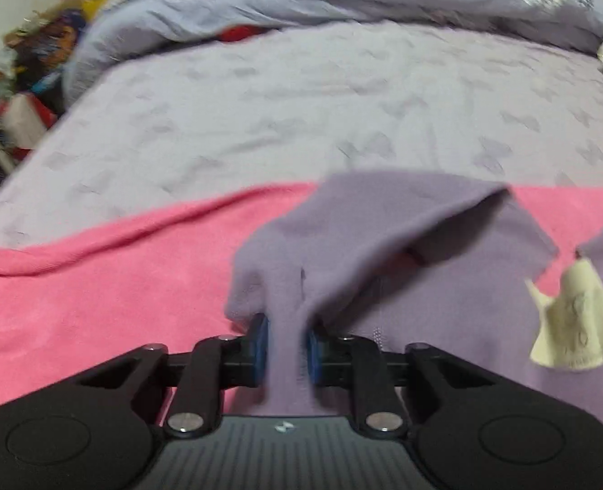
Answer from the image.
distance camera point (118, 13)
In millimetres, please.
The camera is 514 mm from point (118, 13).
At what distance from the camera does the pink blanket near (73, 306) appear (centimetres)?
18.9 cm.
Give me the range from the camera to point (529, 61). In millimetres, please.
It's roughly 446 mm from the lens.
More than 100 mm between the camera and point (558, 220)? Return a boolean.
true
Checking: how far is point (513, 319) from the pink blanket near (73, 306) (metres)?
About 0.266 m, straight-line.
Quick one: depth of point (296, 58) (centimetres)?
I'd estimate 44.9 cm.
